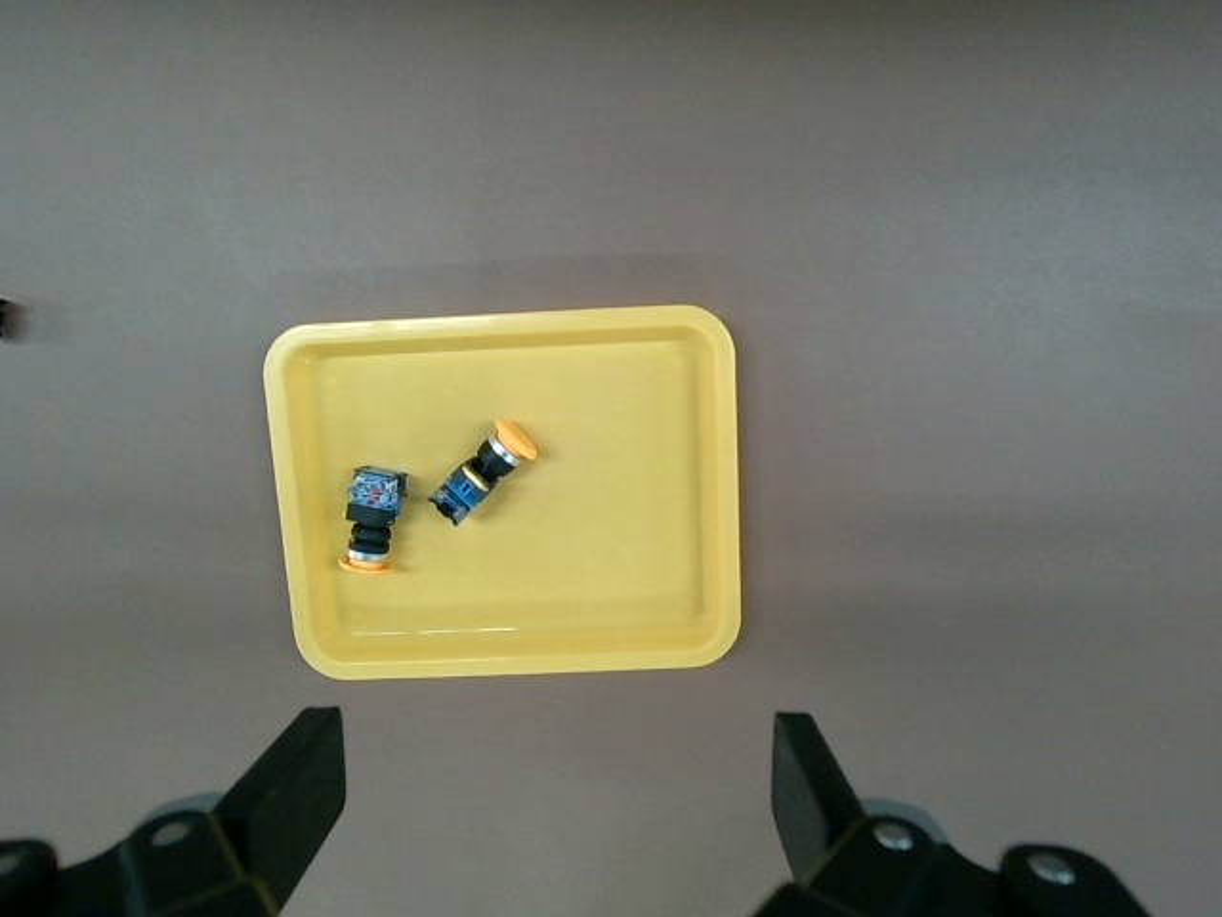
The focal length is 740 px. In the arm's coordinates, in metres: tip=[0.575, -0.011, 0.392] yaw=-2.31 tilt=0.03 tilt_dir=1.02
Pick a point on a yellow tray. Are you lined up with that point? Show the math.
Yellow tray: at (631, 497)
Spot straight below the gripper: (611, 477)
Error right in the image ≈ 0.014 m
Error up in the image ≈ -0.016 m
Image right, in the arm's axes = (cos(yaw), sin(yaw)) = (cos(-2.31), sin(-2.31)) = (-0.674, -0.739)
Image up, in the arm's axes = (-sin(yaw), cos(yaw)) = (0.739, -0.674)
Move = error right × image right + error up × image up = 0.014 × (-0.674, -0.739) + (-0.016) × (0.739, -0.674) = (-0.021, 0.000) m
New position = tip + move = (0.575, -0.011) + (-0.021, 0.000) = (0.554, -0.011) m
Length of the move = √((-0.021)² + 0.000²) = 0.021 m
Lined up (within 0.02 m)? 0.021 ≥ 0.02, so no
